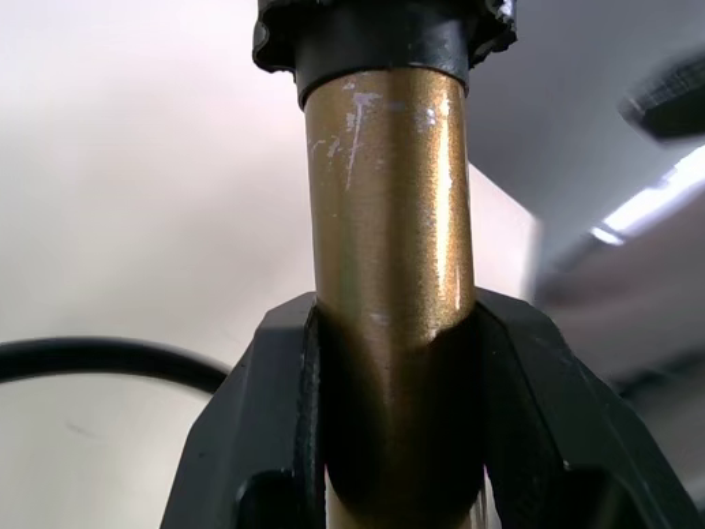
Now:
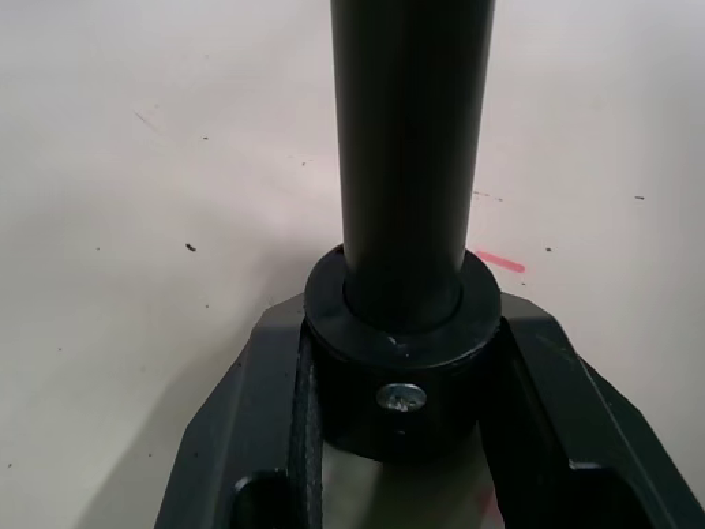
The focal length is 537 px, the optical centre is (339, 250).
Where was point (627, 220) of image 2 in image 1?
hidden
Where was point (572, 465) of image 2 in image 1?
on the gripper
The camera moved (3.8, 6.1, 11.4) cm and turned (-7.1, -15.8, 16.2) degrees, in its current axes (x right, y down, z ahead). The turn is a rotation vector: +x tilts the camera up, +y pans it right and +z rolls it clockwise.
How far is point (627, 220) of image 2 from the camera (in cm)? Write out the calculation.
In image 1: hidden, so can't triangulate
Depth ≈ 13.4 cm
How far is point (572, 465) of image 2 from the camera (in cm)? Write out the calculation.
In image 1: it moves with the camera, so can't triangulate
Depth ≈ 5.8 cm
